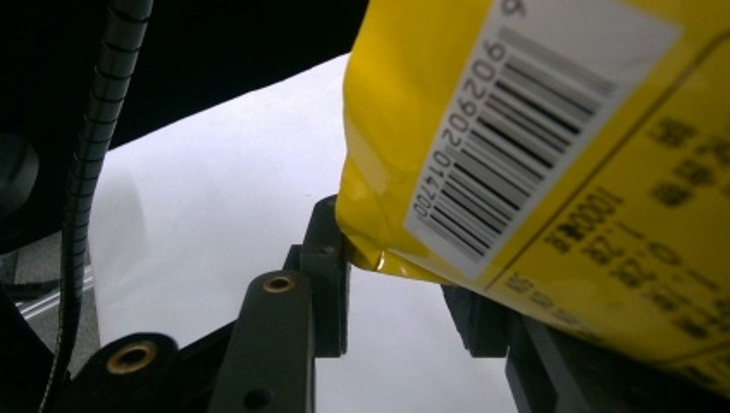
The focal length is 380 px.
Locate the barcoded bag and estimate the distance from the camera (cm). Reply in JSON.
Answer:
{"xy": [532, 147], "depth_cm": 4.6}

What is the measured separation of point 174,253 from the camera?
0.265 metres

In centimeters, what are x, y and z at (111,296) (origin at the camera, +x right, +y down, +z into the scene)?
(-16.9, 6.1, 24.8)

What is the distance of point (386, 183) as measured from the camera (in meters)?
0.068

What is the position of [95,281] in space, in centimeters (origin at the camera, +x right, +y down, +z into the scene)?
(-18.7, 5.2, 25.8)

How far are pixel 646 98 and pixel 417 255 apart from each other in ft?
0.146

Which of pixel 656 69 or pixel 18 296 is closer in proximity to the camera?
pixel 656 69

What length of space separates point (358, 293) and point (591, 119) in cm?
19.6

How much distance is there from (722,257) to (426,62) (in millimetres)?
41

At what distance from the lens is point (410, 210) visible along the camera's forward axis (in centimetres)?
6.6

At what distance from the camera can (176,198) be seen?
0.991 feet

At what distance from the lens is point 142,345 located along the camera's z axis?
0.061 m

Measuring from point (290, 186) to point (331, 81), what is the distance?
0.510ft

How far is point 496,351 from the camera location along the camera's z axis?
86mm

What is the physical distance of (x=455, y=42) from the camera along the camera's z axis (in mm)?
47

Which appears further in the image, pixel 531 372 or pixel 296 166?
pixel 296 166

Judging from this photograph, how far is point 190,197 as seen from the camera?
0.988 feet

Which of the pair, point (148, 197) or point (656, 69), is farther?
point (148, 197)
